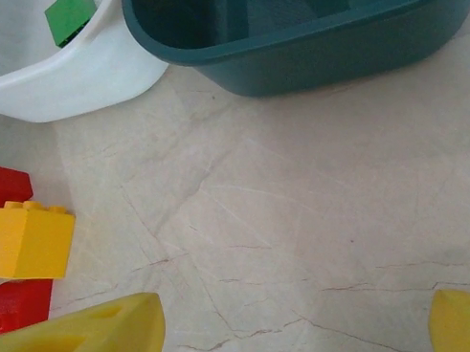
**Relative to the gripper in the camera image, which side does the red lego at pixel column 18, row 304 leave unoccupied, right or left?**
right

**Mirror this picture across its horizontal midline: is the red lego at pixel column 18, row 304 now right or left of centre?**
left

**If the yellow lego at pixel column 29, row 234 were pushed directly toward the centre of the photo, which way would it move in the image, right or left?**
right

